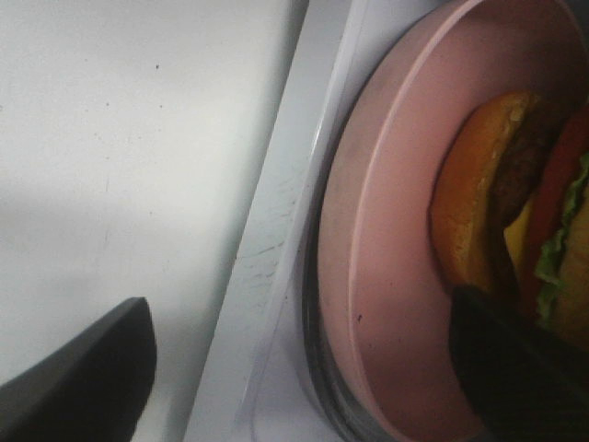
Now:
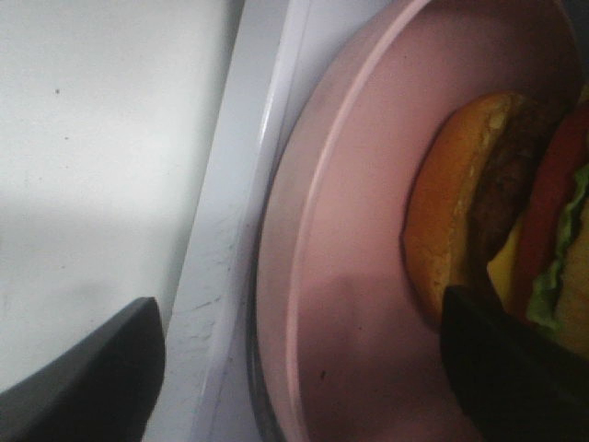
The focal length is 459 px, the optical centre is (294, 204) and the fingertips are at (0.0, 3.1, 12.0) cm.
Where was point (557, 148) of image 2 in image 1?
[566, 138]
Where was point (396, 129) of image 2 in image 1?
[431, 116]
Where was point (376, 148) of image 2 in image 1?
[414, 131]
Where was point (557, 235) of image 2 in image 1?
[563, 207]
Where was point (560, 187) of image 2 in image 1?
[568, 168]
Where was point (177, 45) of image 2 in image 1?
[249, 36]
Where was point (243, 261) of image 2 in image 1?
[303, 214]
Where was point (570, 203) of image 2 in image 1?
[575, 180]
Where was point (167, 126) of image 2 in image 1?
[237, 104]
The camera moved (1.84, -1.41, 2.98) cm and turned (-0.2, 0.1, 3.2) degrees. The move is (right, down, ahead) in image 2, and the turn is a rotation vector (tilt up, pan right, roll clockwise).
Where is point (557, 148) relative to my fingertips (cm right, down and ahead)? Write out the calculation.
Same point in image 1: (566, 138)
Lens distortion: small
Corrected for the turn = (566, 138) rotated by (0.2, -0.1, -3.2) degrees = (561, 121)
Parallax in y = 121 − 148 = -27 px
Pixels from centre = 121 − 204 = -83 px
Depth = (focal length × move down − pixels from centre × move ahead) / parallax = (459 × (-1.41) − (-83) × 2.98) / (-27) = (-647.19 − (-247.34)) / (-27) = -399.85 / (-27) = 14.8 cm
Right of the camera ≈ 8.3 cm
Down from the camera ≈ -1.8 cm
From the fingertips = (right, down, depth) − fingertips = (8.3, -1.8, 14.8) − (0.0, 3.1, 12.0) = (8.3, -4.9, 2.8) cm
Between the fingers? no
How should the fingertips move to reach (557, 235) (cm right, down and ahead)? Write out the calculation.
Same point in image 1: (563, 207)
Lens distortion: small
Corrected for the turn = (563, 207) rotated by (0.2, -0.1, -3.2) degrees = (562, 190)
Parallax in y = 190 − 235 = -45 px
Pixels from centre = 190 − 204 = -14 px
Depth = (focal length × move down − pixels from centre × move ahead) / parallax = (459 × (-1.41) − (-14) × 2.98) / (-45) = (-647.19 − (-41.72)) / (-45) = -605.47 / (-45) = 13.5 cm
Right of the camera = (x − centre x) × depth / focal length = (557 − 294) × 13.5 / 459 = 7.7 cm
Down from the camera = (y − centre y) × depth / focal length = (235 − 204) × 13.5 / 459 = 0.9 cm
From the fingertips = (right, down, depth) − fingertips = (7.7, 0.9, 13.5) − (0.0, 3.1, 12.0) = (7.7, -2.2, 1.5) cm
Between the fingers? no
